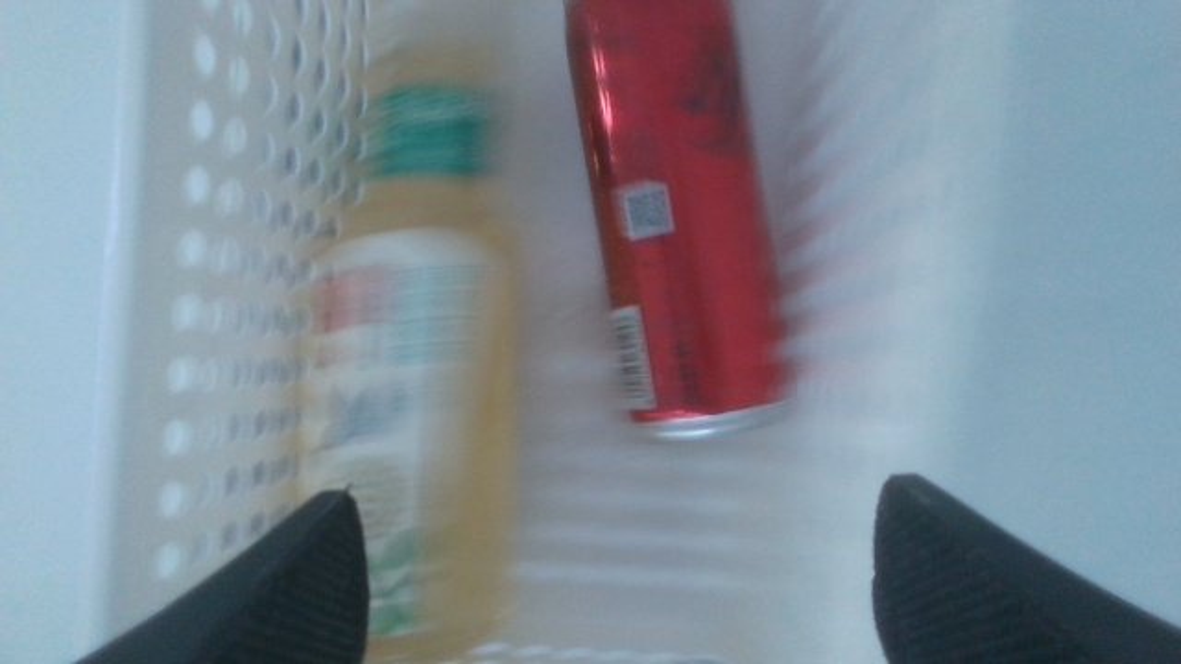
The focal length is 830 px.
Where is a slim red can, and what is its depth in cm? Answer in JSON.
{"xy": [654, 54], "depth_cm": 23.7}
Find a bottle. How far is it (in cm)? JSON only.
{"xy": [412, 390], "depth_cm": 21.7}
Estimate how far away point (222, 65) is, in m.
0.209
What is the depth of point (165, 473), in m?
0.202
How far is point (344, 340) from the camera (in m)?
0.220
